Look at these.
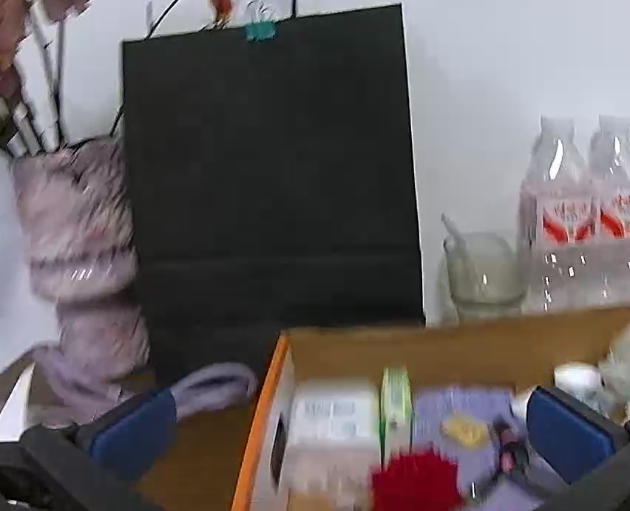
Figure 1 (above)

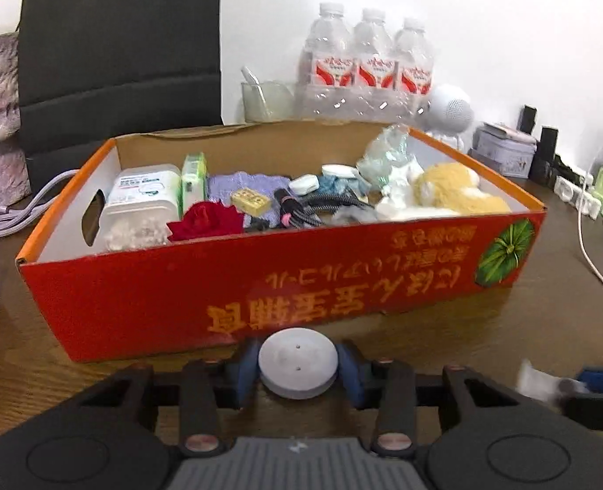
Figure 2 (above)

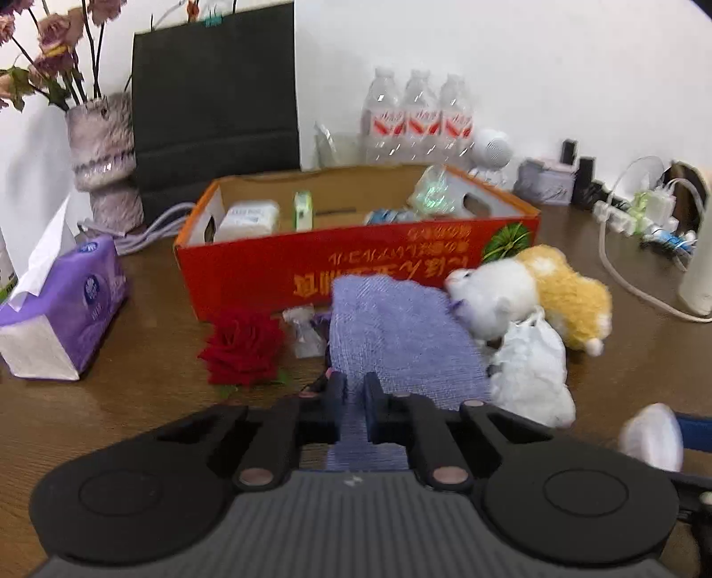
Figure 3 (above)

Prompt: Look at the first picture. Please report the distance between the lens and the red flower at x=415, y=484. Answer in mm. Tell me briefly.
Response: About 309 mm from the camera.

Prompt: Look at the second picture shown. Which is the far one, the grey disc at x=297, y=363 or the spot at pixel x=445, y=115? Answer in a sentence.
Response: It would be the spot at pixel x=445, y=115.

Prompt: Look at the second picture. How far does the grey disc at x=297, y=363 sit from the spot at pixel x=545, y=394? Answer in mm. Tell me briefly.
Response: Close to 150 mm.

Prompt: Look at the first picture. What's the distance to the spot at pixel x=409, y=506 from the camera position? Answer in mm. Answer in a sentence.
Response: I'd estimate 305 mm.

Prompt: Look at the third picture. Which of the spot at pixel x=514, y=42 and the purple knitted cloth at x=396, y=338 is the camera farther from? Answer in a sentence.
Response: I'd go with the spot at pixel x=514, y=42.

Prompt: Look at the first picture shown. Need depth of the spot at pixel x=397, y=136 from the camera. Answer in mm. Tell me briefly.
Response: Roughly 424 mm.

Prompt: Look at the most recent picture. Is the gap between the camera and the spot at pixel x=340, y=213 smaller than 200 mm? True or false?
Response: False

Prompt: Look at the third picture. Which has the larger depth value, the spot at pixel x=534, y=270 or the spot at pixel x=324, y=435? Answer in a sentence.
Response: I'd go with the spot at pixel x=534, y=270.

